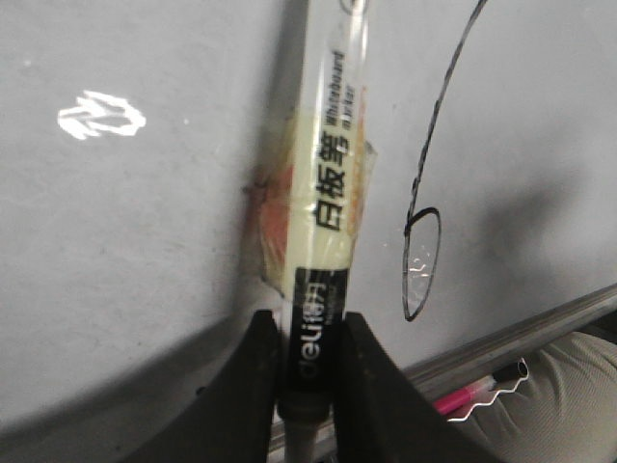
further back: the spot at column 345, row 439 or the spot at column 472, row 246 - the spot at column 472, row 246
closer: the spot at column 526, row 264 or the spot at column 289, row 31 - the spot at column 289, row 31
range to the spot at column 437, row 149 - 15.1 centimeters
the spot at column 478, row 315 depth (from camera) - 21.1 centimeters
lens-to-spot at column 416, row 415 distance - 7.3 centimeters
